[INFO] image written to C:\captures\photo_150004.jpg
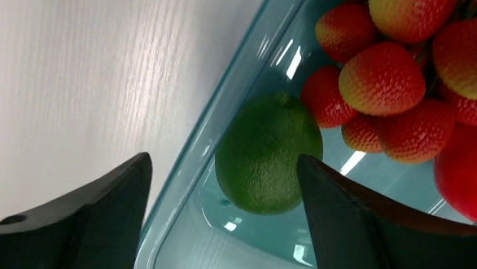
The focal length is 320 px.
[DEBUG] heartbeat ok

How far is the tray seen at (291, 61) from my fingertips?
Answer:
The gap is 10.4 centimeters.
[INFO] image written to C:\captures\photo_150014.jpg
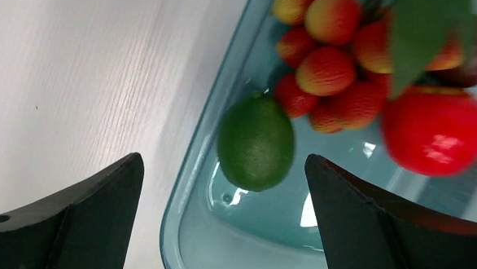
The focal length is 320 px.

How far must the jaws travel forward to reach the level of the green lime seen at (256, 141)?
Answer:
It's 6.7 centimeters.
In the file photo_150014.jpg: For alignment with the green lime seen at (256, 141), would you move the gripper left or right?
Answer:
The green lime seen at (256, 141)? right.
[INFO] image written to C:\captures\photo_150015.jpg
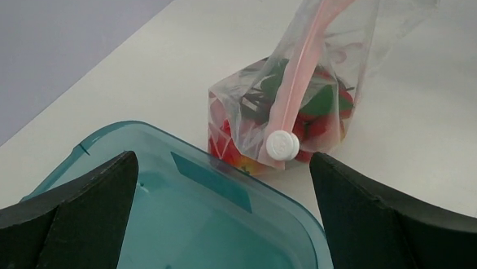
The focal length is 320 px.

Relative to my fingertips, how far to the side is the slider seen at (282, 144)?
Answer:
Close to 3.1 centimeters to the right.
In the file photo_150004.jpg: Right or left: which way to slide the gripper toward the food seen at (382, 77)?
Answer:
The food seen at (382, 77)? right.
